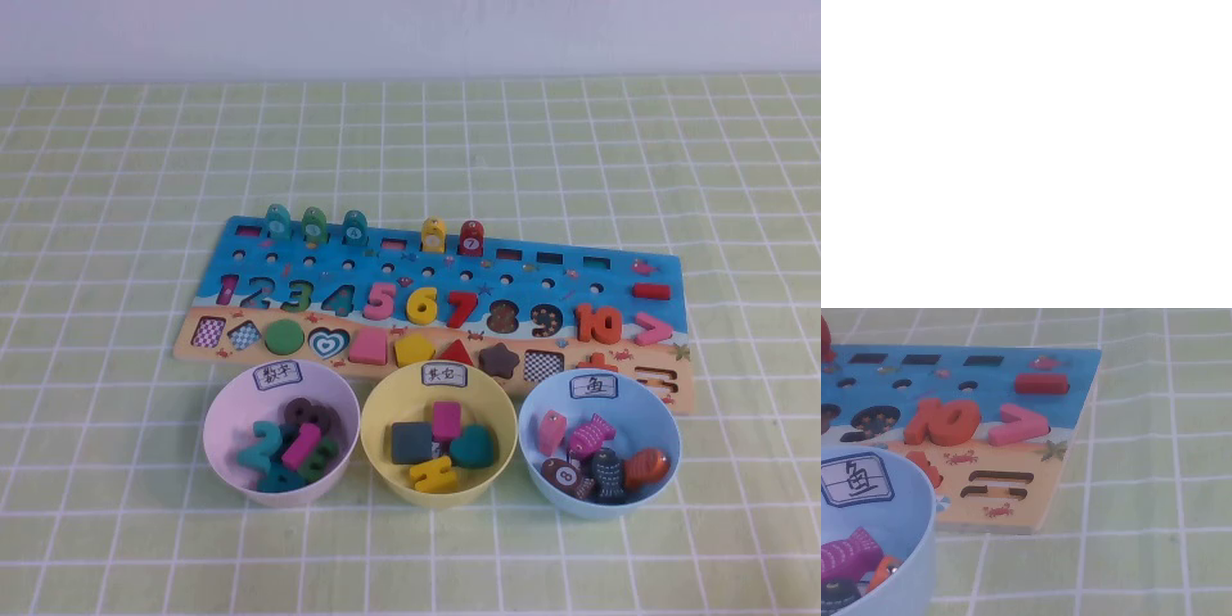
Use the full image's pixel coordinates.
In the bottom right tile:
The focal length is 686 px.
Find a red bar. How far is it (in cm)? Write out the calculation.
Position in the image: (1041, 382)
Opposite edges: (1014, 383), (1068, 383)
Size in pixels = 1068 - 1014 = 54 px
Actual size ≈ 3.4 cm
Depth = focal length · actual size / size in pixels = 686 · 3.4 / 54 = 43.2 cm
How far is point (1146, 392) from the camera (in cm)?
42.6
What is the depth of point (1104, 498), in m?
0.35
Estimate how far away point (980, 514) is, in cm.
34.9
